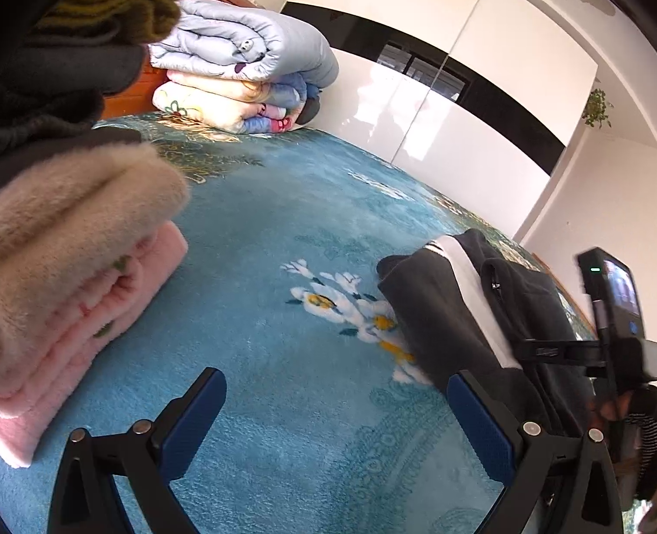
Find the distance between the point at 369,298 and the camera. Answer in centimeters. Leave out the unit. 28
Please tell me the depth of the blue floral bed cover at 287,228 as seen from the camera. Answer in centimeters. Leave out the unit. 33
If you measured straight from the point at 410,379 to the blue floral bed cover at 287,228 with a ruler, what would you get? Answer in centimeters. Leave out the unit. 23
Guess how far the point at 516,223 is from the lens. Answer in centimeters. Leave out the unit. 152
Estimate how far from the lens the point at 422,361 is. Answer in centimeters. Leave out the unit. 23
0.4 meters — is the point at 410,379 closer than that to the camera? Yes
